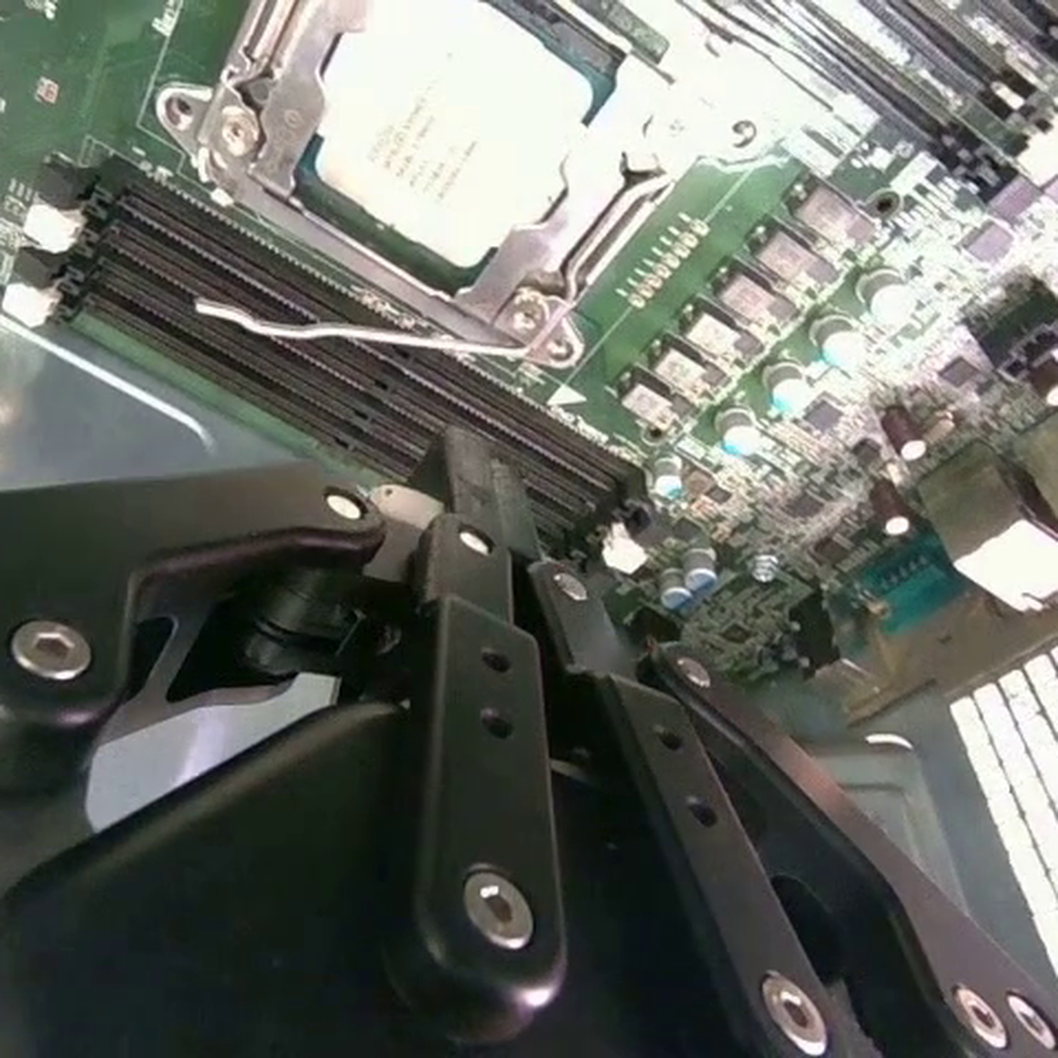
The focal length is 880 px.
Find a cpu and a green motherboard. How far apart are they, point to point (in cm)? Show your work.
Cpu: pixel (441, 131), depth ≈ 16.3 cm
Green motherboard: pixel (761, 289), depth ≈ 17.5 cm
Difference in the image plane ≈ 7.0 cm
Depth difference = 17.5 - 16.3 = 1.2 cm
Total distance = sqrt(difference in the image plane^2 + depth difference^2) = sqrt(7.0^2 + 1.2^2) = 7.1 cm
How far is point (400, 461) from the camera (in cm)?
22.4
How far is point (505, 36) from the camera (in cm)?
15.2
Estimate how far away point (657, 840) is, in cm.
8.1
